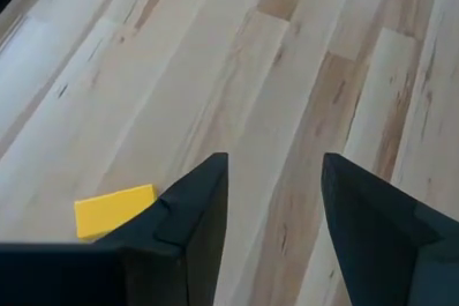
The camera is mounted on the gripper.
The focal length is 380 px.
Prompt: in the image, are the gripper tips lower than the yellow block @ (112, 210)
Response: No

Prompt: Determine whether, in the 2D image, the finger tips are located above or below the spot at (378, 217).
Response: Above

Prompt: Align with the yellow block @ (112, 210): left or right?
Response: Left

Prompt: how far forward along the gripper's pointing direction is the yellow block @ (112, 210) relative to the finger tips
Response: 0.145 meters

